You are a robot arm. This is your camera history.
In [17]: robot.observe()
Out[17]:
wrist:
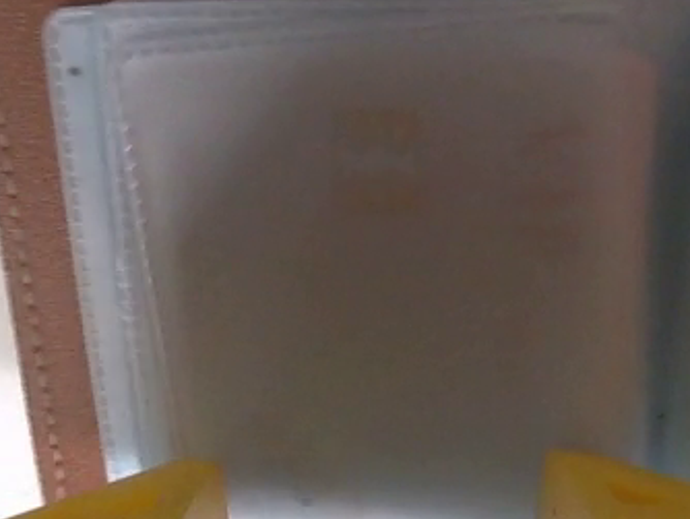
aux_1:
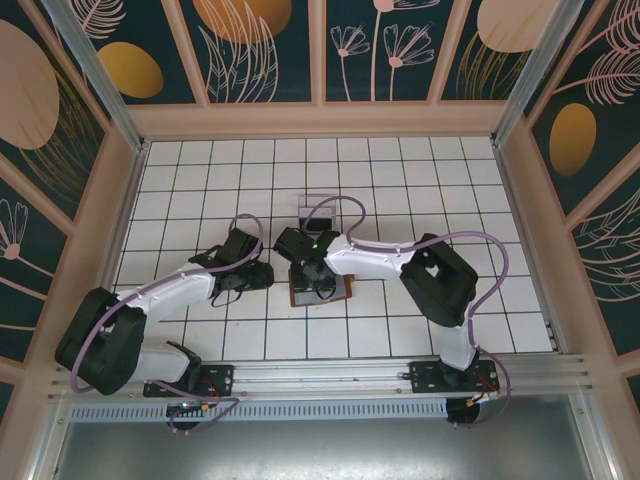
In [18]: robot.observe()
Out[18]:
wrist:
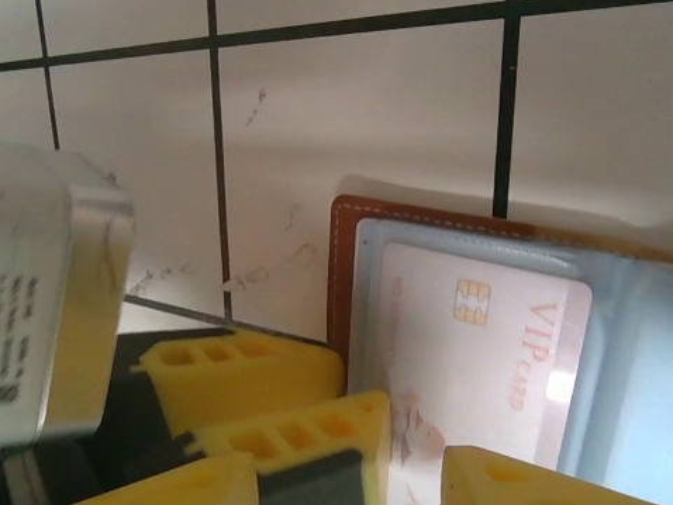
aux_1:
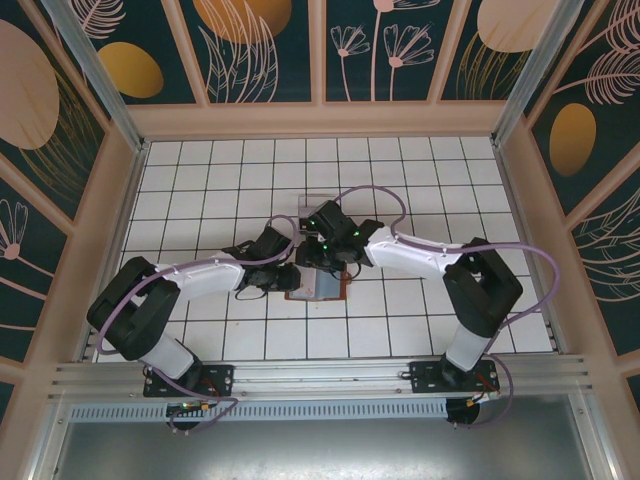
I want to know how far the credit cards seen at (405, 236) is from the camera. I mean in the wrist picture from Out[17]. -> Approx. 3.5 in
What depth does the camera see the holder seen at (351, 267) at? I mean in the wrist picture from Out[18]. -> Approx. 6.9 in
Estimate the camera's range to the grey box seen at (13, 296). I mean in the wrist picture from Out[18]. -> Approx. 3.1 in
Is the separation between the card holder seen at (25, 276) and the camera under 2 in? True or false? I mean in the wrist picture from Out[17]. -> False
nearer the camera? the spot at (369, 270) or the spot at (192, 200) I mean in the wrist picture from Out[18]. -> The spot at (369, 270)
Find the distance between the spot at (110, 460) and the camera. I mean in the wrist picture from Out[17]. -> Approx. 4.4 in
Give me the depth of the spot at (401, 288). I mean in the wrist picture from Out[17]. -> Approx. 3.6 in
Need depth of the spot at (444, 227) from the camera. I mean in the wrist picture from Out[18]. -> Approx. 6.1 in
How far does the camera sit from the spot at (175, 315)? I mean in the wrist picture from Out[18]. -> Approx. 8.9 in
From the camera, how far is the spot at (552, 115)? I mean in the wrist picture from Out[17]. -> Approx. 3.3 in
